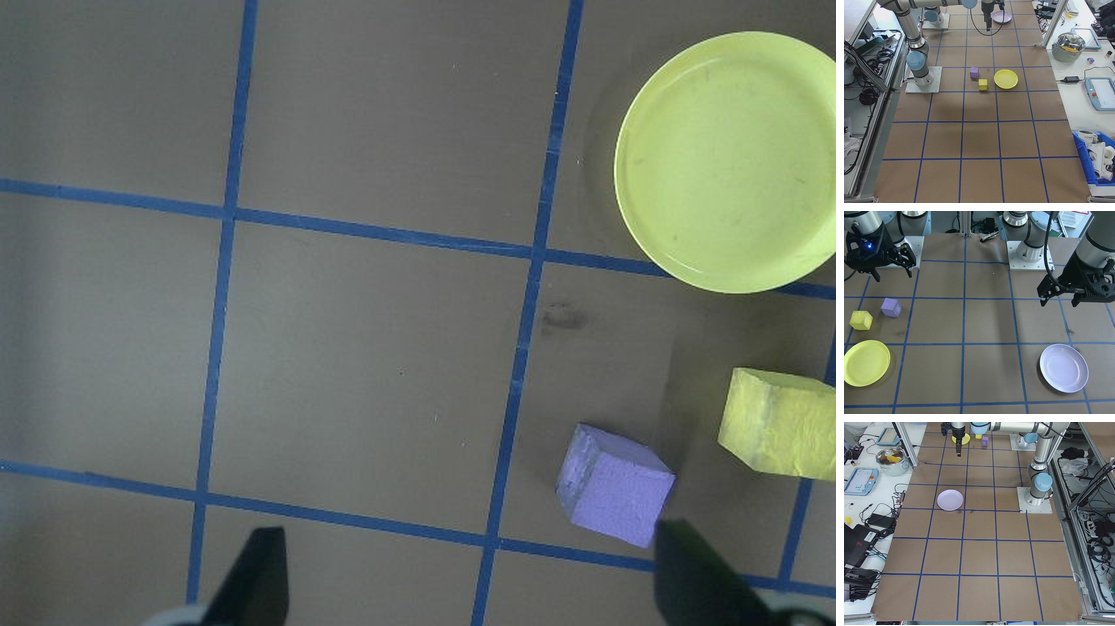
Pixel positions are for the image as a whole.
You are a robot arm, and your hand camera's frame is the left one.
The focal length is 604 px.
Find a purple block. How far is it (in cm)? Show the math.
Location: (615, 485)
Endpoints: (561, 468), (663, 504)
Span in the image = √((663 − 561)² + (504 − 468)²) = 108 px
Real span ≈ 8.1 cm
Distance from the camera = focal length × real span ÷ span in the image = 604 × 8.1 ÷ 108 = 45.3 cm
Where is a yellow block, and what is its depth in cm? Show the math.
Location: (781, 424)
Endpoints: (773, 473), (789, 375)
Span in the image = √((789 − 773)² + (473 − 375)²) = 99 px
Real span ≈ 7.2 cm
Distance from the camera = focal length × real span ÷ span in the image = 604 × 7.2 ÷ 99 = 43.9 cm
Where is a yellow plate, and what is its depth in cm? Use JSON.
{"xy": [731, 157], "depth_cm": 44.6}
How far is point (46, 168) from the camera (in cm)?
48.0
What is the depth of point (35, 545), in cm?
52.3
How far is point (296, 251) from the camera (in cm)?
47.7
